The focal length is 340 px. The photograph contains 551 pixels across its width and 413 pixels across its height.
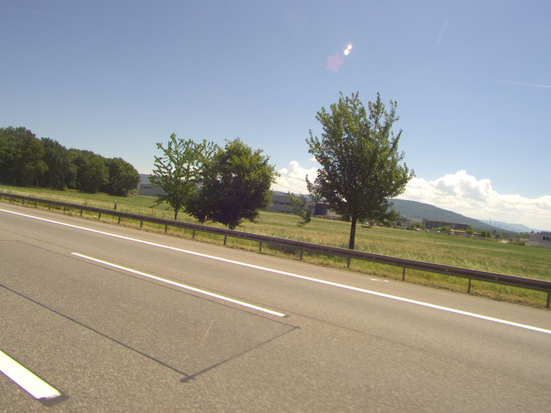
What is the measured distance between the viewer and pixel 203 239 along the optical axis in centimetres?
1761

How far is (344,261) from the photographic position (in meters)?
15.2

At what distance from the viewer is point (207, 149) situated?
81.5ft

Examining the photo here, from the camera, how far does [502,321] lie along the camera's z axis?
7.60 metres

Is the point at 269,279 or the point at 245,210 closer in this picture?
the point at 269,279

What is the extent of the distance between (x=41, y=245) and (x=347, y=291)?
316 inches

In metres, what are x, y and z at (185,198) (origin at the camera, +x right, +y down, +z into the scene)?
(-6.66, -0.60, 24.78)

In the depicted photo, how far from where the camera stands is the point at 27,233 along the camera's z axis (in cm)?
1071

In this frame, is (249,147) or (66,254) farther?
(249,147)

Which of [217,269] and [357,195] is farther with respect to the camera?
[357,195]

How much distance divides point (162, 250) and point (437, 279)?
10222 millimetres

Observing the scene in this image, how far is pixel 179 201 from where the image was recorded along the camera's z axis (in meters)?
25.6

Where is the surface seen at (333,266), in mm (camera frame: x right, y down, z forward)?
(2145, 2152, 12784)

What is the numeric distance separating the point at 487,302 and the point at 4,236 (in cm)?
1381

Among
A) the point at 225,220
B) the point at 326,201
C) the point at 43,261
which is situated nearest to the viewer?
the point at 43,261

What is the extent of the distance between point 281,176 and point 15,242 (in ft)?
51.6

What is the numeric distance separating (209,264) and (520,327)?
283 inches

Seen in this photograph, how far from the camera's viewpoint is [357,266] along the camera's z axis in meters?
14.6

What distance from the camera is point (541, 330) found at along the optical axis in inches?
286

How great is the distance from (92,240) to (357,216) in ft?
44.5

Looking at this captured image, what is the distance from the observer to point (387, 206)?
1851 centimetres

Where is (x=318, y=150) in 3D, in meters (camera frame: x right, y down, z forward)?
(2.52, -3.24, 20.57)

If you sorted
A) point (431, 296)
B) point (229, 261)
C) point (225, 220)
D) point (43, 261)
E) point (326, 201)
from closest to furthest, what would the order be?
point (43, 261) < point (431, 296) < point (229, 261) < point (326, 201) < point (225, 220)
